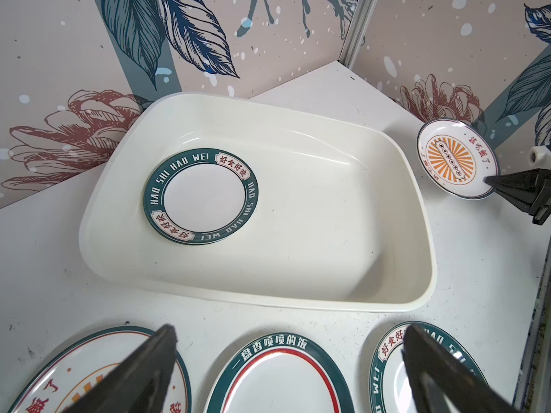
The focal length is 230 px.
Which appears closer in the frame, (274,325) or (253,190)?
(274,325)

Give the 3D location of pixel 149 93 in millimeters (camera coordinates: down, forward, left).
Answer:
(-193, 434, 228)

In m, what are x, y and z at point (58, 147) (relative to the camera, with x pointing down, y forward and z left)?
(-0.089, 0.390, 0.345)

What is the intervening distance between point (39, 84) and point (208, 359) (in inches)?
16.16

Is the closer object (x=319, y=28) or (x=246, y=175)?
(x=246, y=175)

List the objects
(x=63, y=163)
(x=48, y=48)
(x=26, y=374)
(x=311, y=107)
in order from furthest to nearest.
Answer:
(x=311, y=107) → (x=63, y=163) → (x=48, y=48) → (x=26, y=374)

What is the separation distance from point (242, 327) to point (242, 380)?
0.186 ft

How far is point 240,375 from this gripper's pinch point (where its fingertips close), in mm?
250

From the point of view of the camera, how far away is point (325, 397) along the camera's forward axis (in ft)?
0.971

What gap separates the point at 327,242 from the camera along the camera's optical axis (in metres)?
0.406

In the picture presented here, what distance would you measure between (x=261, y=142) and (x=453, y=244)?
0.431 meters

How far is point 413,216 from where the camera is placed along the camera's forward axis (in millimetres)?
369

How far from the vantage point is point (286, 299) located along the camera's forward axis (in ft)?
0.871

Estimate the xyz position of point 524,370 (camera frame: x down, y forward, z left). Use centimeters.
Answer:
(24.0, 34.6, -39.0)

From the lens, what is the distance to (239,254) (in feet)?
1.241

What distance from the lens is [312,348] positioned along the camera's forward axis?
0.313 meters

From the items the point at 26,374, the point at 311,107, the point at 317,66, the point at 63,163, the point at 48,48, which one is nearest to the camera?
the point at 26,374

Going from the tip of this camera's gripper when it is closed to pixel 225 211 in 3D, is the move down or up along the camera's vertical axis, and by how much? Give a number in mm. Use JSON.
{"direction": "up", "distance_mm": 42}

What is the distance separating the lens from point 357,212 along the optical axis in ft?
1.457

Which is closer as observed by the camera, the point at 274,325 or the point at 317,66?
the point at 274,325

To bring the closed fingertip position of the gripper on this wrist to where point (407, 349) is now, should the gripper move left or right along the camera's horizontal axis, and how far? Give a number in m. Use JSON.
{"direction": "right", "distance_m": 0.048}

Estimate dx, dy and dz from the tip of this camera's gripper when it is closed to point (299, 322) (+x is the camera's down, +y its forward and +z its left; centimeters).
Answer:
(10.9, 24.7, -3.1)

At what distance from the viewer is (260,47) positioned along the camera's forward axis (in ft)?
1.748

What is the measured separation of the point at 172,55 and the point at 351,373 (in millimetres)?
556

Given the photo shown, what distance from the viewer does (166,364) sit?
0.299 ft

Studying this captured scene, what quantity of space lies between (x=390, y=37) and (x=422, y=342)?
80.7cm

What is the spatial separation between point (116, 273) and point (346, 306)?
0.260 meters
